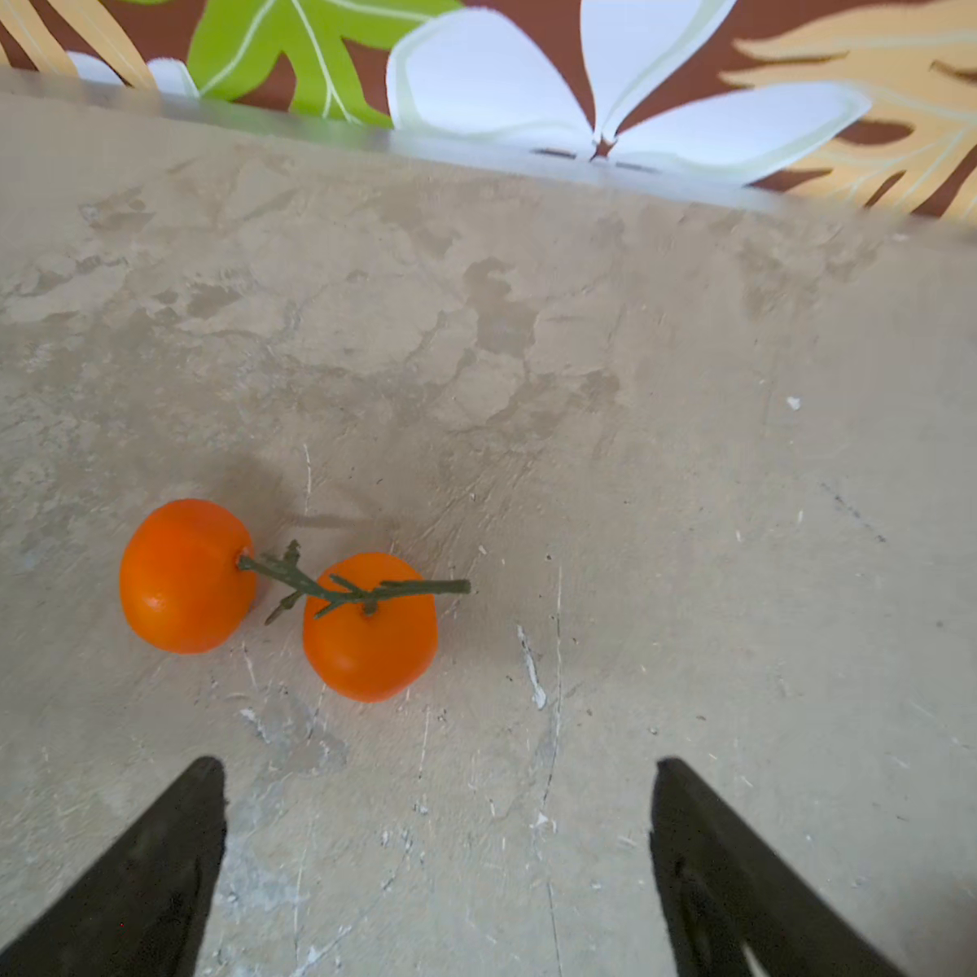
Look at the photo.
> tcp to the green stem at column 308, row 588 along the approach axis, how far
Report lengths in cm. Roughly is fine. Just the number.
7
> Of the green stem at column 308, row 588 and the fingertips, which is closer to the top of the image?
the green stem at column 308, row 588
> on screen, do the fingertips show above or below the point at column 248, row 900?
above
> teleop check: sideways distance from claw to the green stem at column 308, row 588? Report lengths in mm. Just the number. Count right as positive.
-38
